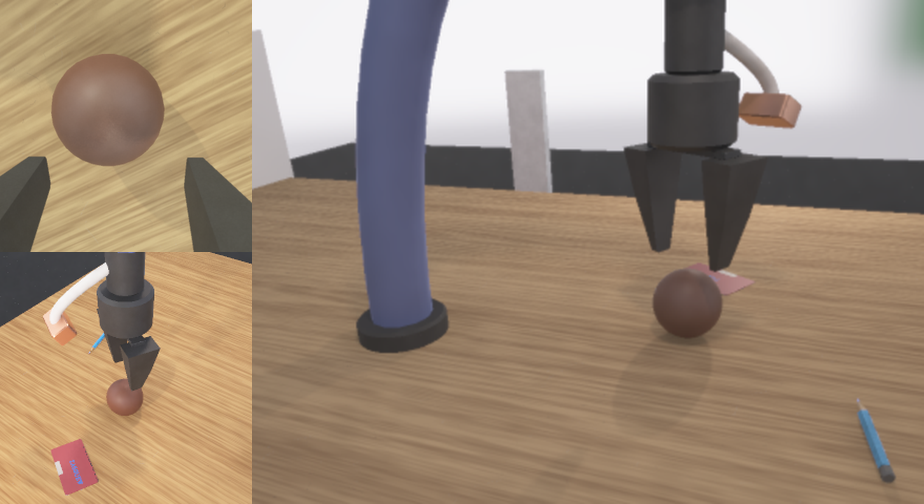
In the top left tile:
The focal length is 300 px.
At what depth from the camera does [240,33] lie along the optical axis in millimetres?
187

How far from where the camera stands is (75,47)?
0.644ft

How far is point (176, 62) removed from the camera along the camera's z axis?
198mm

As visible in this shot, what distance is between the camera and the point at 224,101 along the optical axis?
0.21 m

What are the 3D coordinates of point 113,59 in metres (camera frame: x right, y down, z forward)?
(-0.007, -0.035, 0.160)

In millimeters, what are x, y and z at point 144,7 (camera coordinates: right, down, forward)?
(11, -73, 182)

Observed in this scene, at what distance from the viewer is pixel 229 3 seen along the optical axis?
0.18 metres

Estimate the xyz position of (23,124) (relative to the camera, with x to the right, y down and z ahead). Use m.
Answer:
(-0.076, -0.001, 0.226)

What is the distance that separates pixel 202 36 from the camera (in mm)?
189

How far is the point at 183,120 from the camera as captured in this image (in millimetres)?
220

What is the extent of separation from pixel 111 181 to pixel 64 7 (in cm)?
13.9

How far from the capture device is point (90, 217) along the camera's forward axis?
0.27 metres

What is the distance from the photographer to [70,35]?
19.3cm
